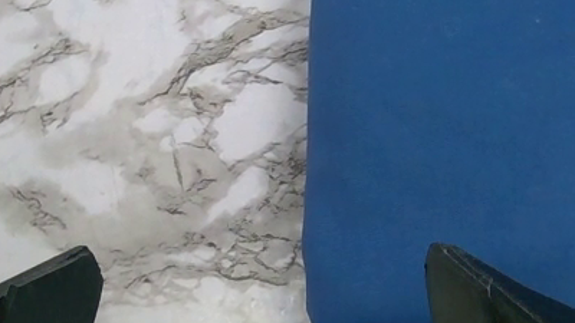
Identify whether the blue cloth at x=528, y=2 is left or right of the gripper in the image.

right

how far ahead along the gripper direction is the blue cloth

12.5 cm

